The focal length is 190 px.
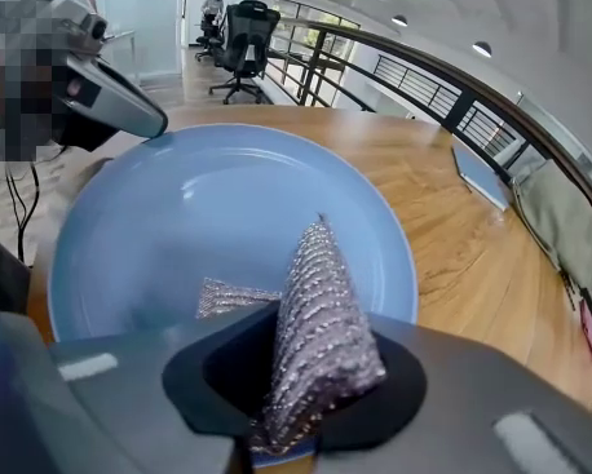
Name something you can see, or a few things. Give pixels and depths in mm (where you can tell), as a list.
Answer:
- light-blue plate [207,207]: 156 mm
- silver mesh scrubber [317,309]

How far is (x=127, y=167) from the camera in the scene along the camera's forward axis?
0.128 meters

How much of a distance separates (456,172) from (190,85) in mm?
2985

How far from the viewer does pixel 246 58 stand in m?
1.396

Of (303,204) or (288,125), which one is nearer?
(303,204)

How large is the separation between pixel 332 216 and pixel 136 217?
0.168 meters

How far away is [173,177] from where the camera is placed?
15.6 centimetres

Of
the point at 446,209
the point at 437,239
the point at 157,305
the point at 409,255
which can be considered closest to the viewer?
the point at 157,305

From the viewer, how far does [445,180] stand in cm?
30.0

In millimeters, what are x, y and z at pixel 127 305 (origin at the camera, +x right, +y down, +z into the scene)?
(-108, 48, 103)

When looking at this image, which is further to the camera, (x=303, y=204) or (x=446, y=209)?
(x=446, y=209)

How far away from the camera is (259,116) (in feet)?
0.858

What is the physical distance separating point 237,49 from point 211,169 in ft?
6.851

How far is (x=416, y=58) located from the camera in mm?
590

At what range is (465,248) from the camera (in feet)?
0.696

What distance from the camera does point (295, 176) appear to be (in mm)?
192

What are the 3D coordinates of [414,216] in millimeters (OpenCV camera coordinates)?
(146, -22, 218)

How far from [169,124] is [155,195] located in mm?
141
